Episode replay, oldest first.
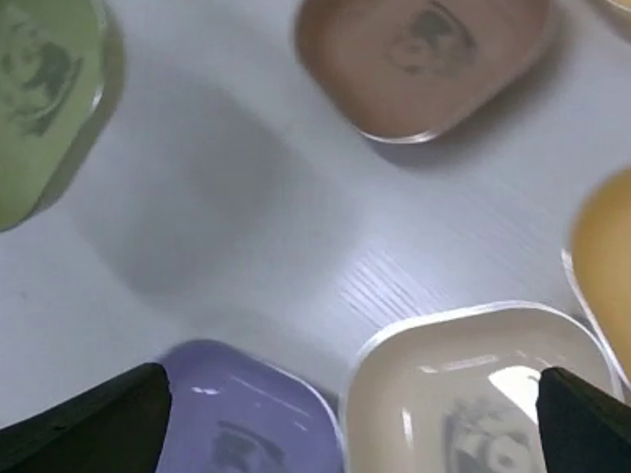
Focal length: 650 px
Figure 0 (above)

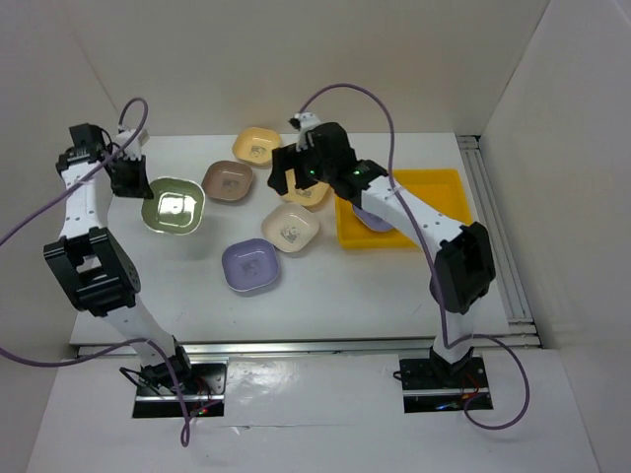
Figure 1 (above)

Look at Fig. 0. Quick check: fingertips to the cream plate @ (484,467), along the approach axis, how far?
76 millimeters
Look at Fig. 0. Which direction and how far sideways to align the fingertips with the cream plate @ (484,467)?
right by 65 millimeters
